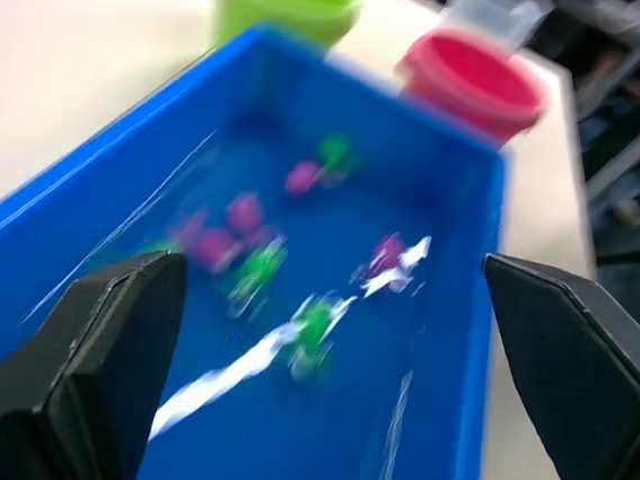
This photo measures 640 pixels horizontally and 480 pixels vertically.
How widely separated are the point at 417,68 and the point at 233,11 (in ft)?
0.47

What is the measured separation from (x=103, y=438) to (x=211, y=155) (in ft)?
0.80

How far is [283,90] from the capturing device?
31.1 cm

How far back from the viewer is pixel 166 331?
0.09 metres

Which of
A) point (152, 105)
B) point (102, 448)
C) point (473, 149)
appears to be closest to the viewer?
point (102, 448)

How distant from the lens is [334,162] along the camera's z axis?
317mm

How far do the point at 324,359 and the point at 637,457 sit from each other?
171 millimetres

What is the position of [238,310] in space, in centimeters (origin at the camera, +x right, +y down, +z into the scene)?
(-4.1, 3.5, 22.4)

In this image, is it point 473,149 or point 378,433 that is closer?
point 378,433

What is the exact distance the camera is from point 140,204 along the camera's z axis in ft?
0.77

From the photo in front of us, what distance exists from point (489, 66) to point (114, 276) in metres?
0.41

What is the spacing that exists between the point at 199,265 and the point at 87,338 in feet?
0.57

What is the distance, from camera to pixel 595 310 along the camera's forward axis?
6.9 centimetres

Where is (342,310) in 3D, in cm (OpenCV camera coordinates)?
(1.2, 3.8, 24.3)

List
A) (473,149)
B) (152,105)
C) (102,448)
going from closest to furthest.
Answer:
1. (102,448)
2. (152,105)
3. (473,149)

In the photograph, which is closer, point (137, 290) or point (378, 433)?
point (137, 290)

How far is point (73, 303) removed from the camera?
67 mm

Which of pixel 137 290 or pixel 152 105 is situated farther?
pixel 152 105

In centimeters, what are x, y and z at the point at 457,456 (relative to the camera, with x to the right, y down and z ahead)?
(4.9, 7.7, 15.5)

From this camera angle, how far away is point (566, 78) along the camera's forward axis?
702mm

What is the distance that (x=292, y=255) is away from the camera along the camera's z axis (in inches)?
10.11

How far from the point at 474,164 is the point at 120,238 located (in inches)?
8.90

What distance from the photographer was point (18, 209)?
0.15 meters
